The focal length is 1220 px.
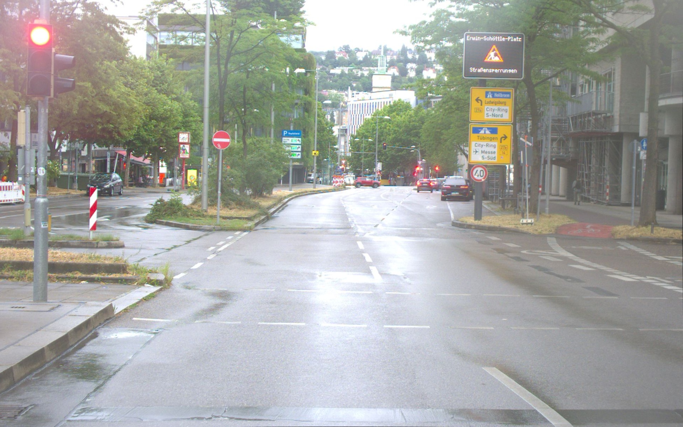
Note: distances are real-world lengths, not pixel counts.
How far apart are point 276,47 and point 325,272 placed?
29.8 m

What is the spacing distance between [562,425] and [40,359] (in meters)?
4.29

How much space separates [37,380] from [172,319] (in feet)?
13.6

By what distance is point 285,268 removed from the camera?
874 inches

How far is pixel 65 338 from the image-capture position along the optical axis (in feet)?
36.0

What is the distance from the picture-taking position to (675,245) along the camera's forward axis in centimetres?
3291

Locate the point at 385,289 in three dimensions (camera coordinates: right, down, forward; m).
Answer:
(0.70, 1.21, 18.41)

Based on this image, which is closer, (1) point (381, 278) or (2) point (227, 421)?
(2) point (227, 421)

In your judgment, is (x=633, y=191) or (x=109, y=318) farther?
(x=633, y=191)

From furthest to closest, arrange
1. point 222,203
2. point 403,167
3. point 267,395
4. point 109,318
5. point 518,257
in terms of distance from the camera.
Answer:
1. point 222,203
2. point 403,167
3. point 518,257
4. point 109,318
5. point 267,395

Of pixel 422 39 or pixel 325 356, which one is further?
pixel 422 39

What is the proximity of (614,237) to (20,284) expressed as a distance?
22893mm

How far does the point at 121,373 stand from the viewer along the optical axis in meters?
10.0

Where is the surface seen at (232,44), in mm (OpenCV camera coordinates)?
(-4427, -6801, 50781)

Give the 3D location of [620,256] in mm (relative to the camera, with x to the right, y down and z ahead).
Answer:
(6660, 1102, 28811)

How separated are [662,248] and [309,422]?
81.9 ft

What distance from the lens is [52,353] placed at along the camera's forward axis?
33.6 feet

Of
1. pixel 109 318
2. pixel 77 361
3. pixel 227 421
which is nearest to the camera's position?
pixel 227 421

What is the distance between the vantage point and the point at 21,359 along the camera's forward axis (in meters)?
9.72

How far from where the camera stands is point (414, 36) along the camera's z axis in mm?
48959

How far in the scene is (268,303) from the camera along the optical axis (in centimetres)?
1580

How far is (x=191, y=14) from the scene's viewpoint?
154 feet

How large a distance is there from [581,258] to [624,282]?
22.1ft
